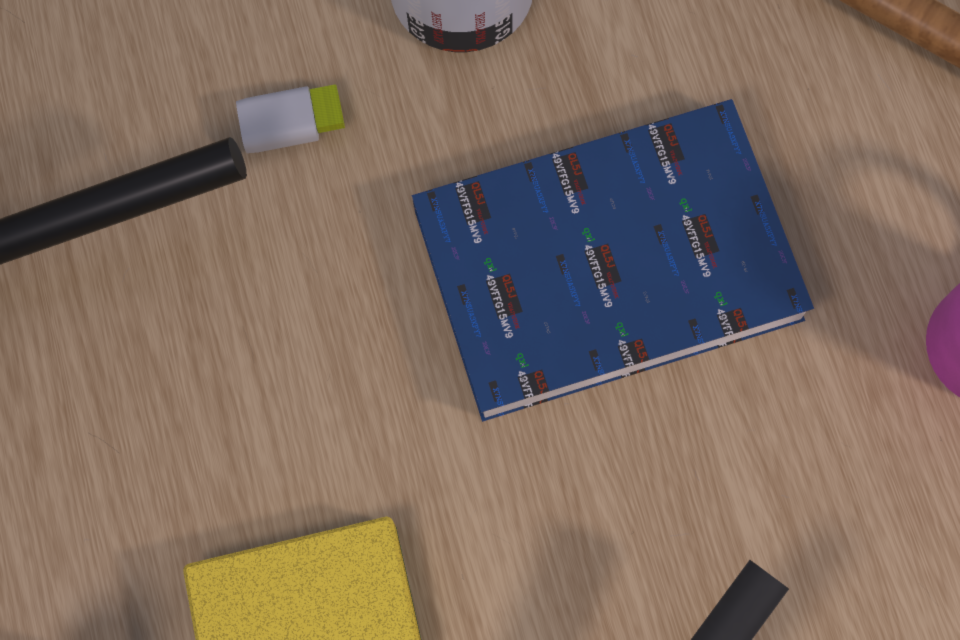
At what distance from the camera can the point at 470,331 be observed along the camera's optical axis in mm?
752

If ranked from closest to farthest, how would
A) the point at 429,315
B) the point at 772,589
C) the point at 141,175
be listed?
the point at 772,589
the point at 141,175
the point at 429,315

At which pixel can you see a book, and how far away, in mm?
(610, 259), 761 mm

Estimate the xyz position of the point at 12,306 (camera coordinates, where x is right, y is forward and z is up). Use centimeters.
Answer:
(-24.9, 78.5, 0.7)

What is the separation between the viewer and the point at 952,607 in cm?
73.4

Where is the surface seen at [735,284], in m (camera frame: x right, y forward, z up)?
(0.131, 0.756, 0.018)

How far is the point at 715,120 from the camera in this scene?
2.560 feet

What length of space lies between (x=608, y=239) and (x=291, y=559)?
228mm

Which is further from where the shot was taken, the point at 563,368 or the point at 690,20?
the point at 690,20

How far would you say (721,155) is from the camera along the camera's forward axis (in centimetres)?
77.5

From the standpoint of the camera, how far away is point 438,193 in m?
0.772

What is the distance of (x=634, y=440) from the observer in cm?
76.0

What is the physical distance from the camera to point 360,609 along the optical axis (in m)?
0.712

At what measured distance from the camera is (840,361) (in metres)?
0.769

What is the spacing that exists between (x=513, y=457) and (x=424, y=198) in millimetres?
143

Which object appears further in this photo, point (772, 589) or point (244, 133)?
point (244, 133)

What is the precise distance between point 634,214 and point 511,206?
64mm

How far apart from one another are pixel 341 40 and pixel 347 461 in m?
0.238
